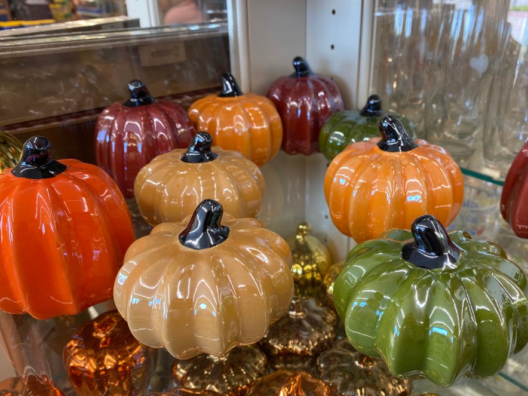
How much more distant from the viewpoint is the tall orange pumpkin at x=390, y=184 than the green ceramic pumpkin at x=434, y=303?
My estimate is 4 inches.
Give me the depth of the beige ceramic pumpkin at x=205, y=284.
Looks like 19 inches.
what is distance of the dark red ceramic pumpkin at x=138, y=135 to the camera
The depth is 25 inches.
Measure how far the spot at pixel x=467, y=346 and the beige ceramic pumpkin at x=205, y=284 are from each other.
Somewhere around 7 inches.
